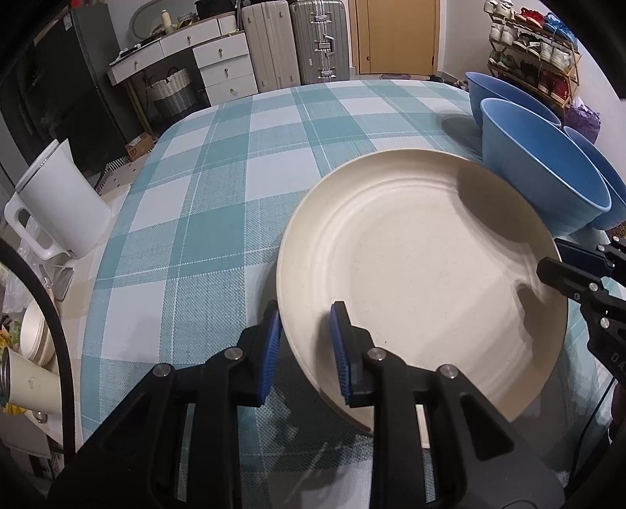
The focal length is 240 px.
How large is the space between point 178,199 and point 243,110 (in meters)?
0.275

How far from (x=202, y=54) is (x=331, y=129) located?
5.861ft

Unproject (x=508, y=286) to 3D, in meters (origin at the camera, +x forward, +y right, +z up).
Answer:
(0.150, 0.177, -0.037)

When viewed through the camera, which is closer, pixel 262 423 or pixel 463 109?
pixel 262 423

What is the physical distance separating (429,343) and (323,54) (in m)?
2.078

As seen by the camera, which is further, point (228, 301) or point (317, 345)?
point (228, 301)

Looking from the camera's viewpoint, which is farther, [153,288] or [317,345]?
[153,288]

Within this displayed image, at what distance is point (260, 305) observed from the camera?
18.6 centimetres

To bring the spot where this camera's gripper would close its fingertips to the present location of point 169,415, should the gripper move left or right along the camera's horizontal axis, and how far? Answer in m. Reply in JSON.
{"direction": "left", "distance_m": 0.040}

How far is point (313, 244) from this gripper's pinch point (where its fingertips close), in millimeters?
51

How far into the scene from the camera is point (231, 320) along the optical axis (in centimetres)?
18.1

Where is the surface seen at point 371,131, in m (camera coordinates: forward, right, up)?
(0.331, 0.101, 0.172)

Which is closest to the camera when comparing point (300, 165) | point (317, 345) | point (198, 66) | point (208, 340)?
point (317, 345)

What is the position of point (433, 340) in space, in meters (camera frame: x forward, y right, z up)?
(0.143, 0.091, -0.068)

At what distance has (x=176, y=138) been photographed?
41.6 centimetres

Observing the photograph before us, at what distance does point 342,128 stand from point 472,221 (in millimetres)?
247

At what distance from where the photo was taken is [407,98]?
0.413 m

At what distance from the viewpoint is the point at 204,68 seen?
4.577ft

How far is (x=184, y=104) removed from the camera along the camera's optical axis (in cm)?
160.5

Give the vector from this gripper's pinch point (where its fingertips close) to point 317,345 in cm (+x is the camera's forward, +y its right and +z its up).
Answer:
(-0.6, 0.7, -2.2)

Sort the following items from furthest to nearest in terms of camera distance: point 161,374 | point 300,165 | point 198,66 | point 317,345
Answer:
1. point 198,66
2. point 300,165
3. point 317,345
4. point 161,374

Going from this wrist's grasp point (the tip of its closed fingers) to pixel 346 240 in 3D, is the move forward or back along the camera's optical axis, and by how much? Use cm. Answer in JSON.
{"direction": "forward", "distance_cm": 5.1}

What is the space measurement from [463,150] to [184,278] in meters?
0.406

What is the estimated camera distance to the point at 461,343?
137 millimetres

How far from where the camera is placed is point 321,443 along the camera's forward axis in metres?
0.119

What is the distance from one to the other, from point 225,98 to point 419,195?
2043mm

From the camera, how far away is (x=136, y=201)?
0.992ft
